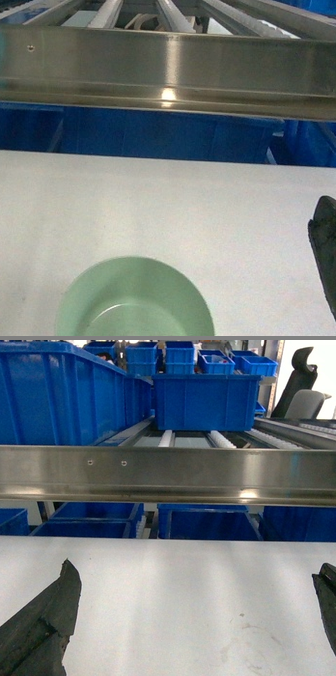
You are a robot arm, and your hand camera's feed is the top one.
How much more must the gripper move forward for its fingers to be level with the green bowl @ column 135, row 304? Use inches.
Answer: 5.7 inches.
